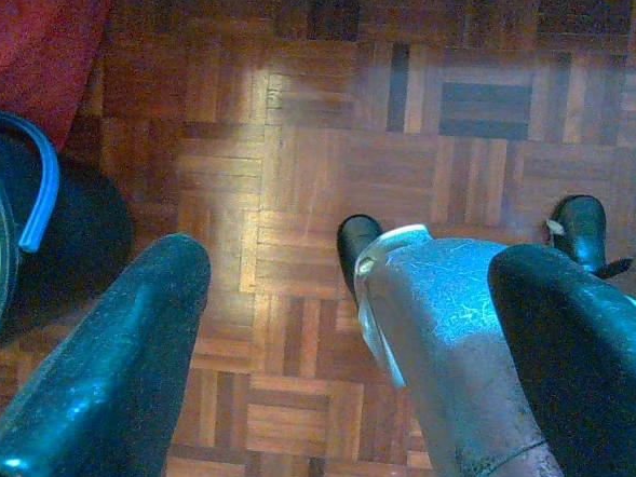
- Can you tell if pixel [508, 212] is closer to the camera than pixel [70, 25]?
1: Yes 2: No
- 2
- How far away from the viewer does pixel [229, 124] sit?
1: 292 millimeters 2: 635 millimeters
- 2
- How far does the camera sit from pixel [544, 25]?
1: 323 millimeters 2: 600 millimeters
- 2
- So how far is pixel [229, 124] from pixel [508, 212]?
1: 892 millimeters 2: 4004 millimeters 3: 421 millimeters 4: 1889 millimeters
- 3
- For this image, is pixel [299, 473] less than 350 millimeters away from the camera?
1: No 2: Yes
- 1
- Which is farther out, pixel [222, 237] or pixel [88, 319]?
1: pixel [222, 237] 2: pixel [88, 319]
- 1
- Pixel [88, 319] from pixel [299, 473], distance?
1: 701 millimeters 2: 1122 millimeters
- 1
